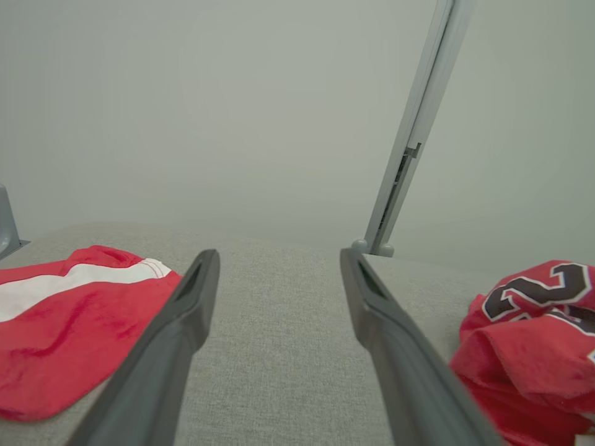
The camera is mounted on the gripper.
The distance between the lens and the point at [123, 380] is 58 millimetres.
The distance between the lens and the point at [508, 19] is 621 millimetres.
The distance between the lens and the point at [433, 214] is 789 millimetres.
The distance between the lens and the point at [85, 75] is 642 millimetres.
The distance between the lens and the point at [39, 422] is 168 millimetres.
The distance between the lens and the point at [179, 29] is 616 millimetres.
